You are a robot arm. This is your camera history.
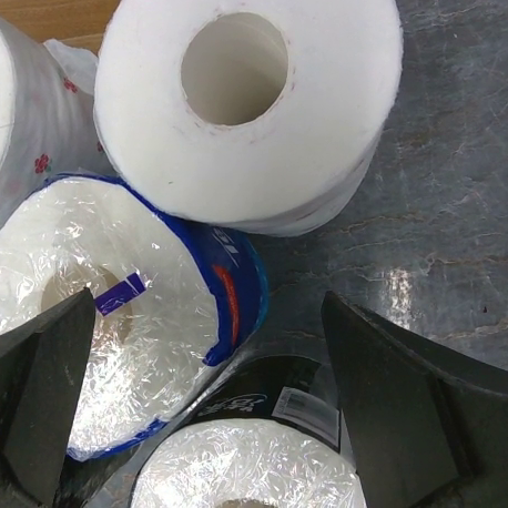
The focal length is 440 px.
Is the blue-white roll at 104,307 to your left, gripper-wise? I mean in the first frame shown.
Yes

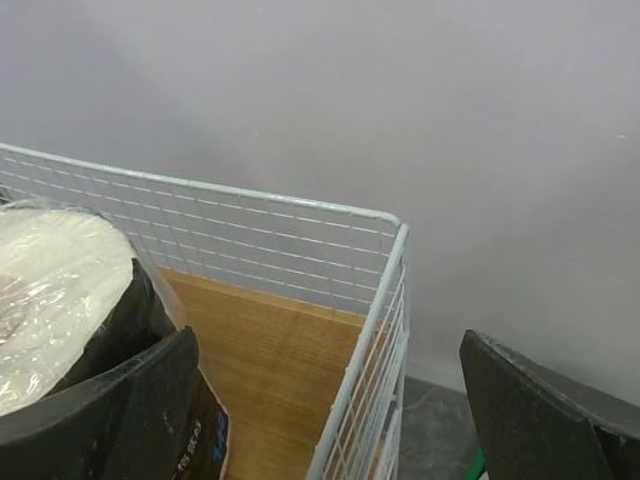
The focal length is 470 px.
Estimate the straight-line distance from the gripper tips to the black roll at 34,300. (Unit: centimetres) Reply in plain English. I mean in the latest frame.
Measured from the fingertips, the black roll at 34,300 is 8.4 cm away.

